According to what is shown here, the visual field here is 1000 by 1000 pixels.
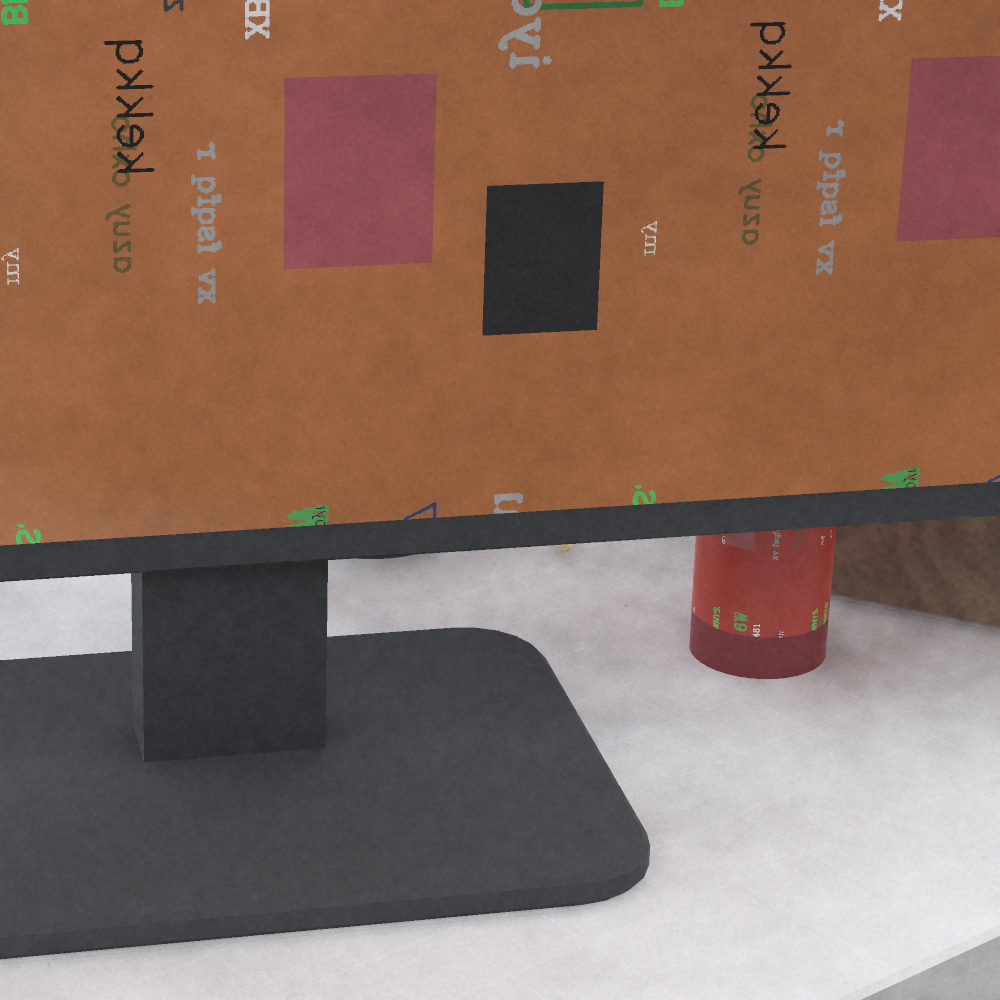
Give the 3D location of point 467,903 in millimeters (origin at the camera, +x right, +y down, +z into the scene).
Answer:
(-9, 113, 888)

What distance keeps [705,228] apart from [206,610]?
184mm

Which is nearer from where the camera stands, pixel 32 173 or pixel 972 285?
pixel 32 173

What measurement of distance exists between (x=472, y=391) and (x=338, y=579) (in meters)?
0.199

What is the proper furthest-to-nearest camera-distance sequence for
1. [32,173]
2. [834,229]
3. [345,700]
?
1. [345,700]
2. [834,229]
3. [32,173]

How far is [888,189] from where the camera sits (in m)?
0.924

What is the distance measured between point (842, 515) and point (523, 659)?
123 mm

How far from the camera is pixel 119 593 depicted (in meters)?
1.085

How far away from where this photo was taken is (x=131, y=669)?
1008 millimetres

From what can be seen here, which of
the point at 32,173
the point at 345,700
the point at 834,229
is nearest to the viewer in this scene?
the point at 32,173

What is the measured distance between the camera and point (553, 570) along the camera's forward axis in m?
1.114

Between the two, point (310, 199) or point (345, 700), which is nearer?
point (310, 199)

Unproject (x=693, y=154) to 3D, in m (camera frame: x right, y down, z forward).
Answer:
(0.055, -0.098, 0.905)

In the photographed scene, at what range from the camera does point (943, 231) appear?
0.933 m

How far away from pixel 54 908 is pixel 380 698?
0.522 feet

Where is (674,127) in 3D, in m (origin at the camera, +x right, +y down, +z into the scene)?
(0.049, -0.105, 0.901)

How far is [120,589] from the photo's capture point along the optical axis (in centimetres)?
108.8

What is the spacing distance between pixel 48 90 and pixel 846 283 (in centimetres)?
24.0

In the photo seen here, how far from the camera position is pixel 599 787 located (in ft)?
3.099

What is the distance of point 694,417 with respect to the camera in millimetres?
937

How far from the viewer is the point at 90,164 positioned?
0.865 meters

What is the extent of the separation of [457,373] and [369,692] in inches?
5.17
